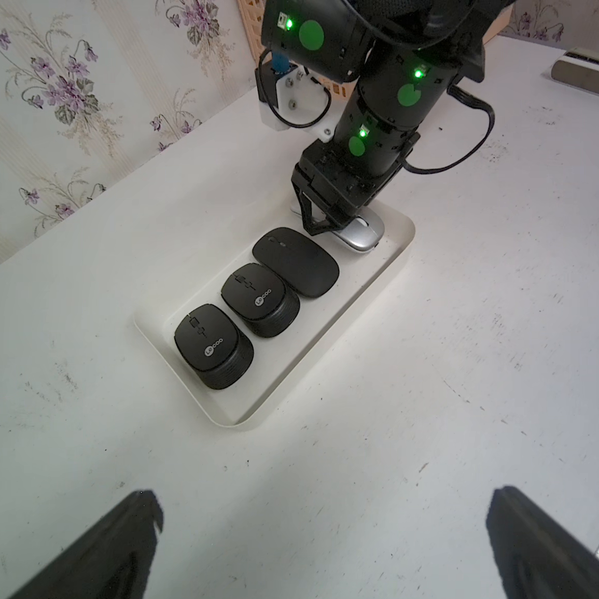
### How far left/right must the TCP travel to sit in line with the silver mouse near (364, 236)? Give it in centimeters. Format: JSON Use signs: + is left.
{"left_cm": -4.1}

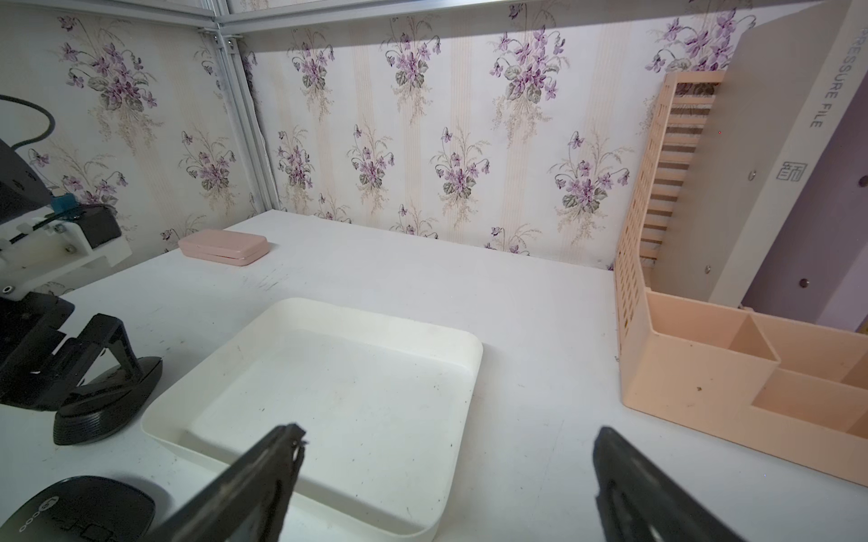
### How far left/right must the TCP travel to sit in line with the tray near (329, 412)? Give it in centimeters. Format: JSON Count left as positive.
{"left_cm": 10.9}

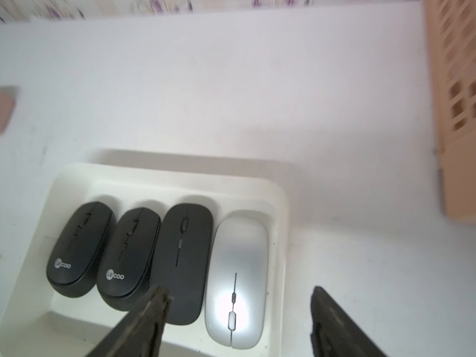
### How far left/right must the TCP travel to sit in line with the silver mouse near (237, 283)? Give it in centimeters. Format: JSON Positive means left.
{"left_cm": -0.3}

